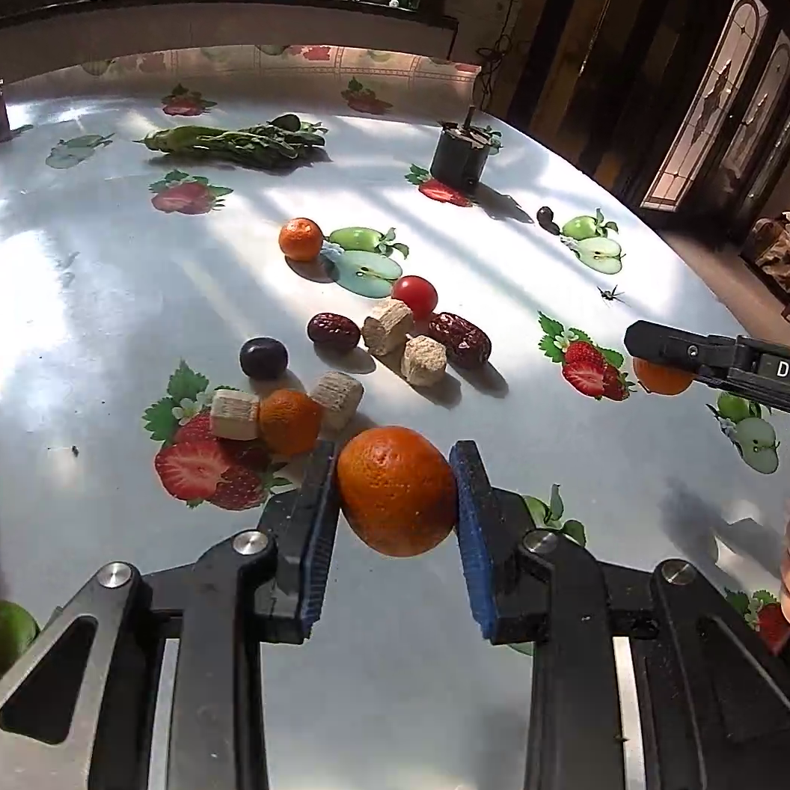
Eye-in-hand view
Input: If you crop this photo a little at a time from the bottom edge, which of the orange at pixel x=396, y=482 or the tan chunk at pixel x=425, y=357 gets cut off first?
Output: The orange.
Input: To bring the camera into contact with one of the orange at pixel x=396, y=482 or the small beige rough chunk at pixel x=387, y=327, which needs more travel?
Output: The small beige rough chunk.
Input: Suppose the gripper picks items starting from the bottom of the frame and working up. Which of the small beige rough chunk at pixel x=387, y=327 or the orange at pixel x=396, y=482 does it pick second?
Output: The small beige rough chunk.
